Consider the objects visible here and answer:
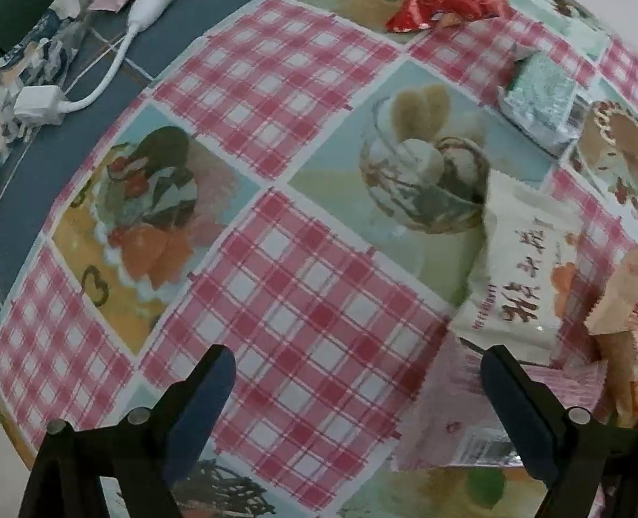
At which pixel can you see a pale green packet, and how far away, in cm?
(543, 97), 13.6 cm

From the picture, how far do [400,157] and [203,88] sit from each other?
0.430 feet

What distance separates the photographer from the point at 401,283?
0.485 ft

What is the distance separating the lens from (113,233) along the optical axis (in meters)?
0.163

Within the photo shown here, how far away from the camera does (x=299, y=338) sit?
14.6 centimetres

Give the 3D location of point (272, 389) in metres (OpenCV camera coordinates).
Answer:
(-0.023, 0.060, 0.143)

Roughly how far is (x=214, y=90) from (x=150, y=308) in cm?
13.3

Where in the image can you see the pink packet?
(458,415)

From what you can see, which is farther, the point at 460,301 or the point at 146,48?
the point at 146,48

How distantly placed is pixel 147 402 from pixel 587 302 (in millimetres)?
250

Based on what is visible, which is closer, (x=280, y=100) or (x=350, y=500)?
(x=350, y=500)

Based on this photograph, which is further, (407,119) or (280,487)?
(407,119)

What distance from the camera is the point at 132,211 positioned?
165 millimetres

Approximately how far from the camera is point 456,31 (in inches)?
6.94

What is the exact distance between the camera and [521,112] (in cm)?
14.4

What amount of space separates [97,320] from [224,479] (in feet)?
0.367

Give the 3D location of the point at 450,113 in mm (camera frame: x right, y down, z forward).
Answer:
(74, -85, 163)

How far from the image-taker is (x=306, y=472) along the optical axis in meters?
0.134

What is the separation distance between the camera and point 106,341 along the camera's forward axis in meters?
0.152
